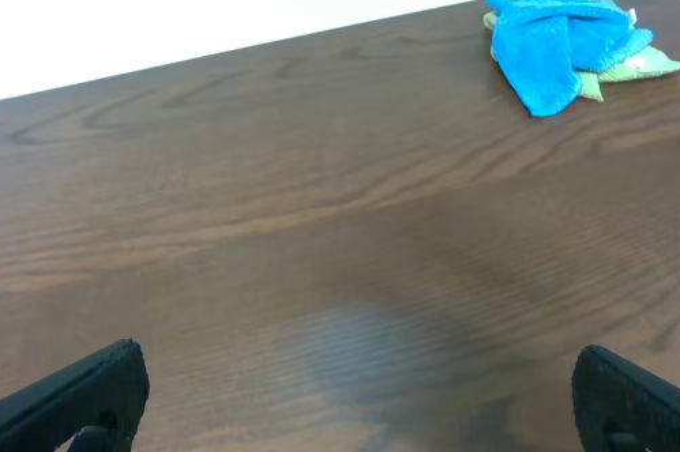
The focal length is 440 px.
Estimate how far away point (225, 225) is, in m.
0.399
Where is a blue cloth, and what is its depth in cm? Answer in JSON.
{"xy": [563, 33], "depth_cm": 45.8}
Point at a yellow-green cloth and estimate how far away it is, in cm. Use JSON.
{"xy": [647, 66], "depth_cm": 47.5}
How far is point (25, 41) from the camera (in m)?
0.564
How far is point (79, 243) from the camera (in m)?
0.403
